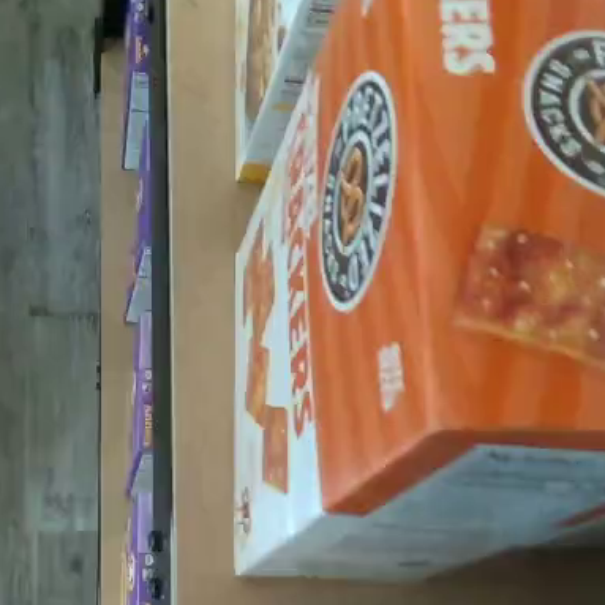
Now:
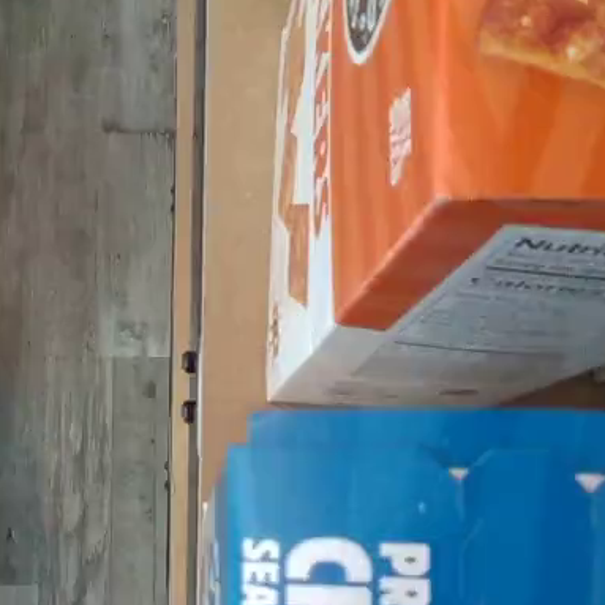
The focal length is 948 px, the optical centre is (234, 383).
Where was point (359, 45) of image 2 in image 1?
[341, 297]
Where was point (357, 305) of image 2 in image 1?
[348, 498]
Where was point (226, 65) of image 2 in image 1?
[189, 282]
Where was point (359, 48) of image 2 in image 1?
[341, 299]
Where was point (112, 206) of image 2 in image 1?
[39, 386]
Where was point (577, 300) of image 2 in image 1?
[525, 493]
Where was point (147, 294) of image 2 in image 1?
[73, 470]
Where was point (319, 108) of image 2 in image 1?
[296, 333]
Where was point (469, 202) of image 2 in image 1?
[456, 431]
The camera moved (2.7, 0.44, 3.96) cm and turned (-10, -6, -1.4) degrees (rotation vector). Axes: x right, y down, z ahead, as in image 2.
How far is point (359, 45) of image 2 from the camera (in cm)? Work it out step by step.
Same point in image 1: (341, 297)
Lens distortion: small
Without the rotation = (341, 297) rotated by (10, 6, 1.4) degrees = (453, 127)
Shift in x = 453 - 359 = 94 px
Pixels from centre = 453 - 234 = 219 px
Depth = (focal length * move right - pixels from centre * move ahead) / shift = (948 * 2.7 - 219 * 3.96) / 94 = (2559.6 - 867.24) / 94 = 1692.36 / 94 = 18.0 cm
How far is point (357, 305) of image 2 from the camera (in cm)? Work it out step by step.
Same point in image 1: (348, 498)
Lens distortion: small
Without the rotation = (348, 498) rotated by (10, 6, 1.4) degrees = (449, 336)
Shift in x = 449 - 357 = 92 px
Pixels from centre = 449 - 234 = 215 px
Depth = (focal length * move right - pixels from centre * move ahead) / shift = (948 * 2.7 - 215 * 3.96) / 92 = (2559.6 - 851.4) / 92 = 1708.2 / 92 = 18.6 cm
